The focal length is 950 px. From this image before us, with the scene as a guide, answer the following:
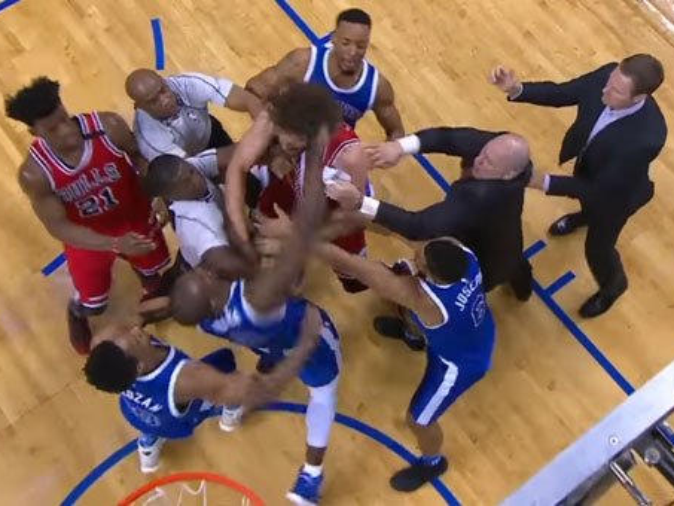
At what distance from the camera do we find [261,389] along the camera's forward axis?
2998 millimetres

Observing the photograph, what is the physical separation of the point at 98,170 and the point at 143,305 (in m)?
0.51

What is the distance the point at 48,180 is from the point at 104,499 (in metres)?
1.27

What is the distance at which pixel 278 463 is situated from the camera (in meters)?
3.72

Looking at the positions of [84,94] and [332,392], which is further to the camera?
[84,94]

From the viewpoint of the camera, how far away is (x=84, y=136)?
10.6ft

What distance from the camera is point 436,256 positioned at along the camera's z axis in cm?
287

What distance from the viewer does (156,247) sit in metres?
3.64

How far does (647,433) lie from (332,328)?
115 cm

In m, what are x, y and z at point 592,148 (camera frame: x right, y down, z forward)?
(0.91, -0.37, 3.37)

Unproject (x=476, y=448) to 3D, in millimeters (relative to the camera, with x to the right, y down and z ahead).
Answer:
(552, 773, 3747)

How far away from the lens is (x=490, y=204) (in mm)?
3195

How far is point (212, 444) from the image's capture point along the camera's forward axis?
12.3 ft

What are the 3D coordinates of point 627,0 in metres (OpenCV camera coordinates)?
(1.49, -1.29, 4.86)

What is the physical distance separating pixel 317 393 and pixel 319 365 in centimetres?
16

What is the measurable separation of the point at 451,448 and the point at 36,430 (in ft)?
5.38

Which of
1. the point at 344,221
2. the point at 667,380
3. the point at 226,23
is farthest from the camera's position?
the point at 226,23

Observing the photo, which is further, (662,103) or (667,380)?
(662,103)

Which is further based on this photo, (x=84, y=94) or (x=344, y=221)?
(x=84, y=94)

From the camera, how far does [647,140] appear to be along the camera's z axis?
3262 millimetres

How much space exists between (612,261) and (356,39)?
140 centimetres

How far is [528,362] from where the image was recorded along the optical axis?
3.93 metres

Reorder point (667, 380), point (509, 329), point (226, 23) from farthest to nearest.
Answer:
point (226, 23), point (509, 329), point (667, 380)
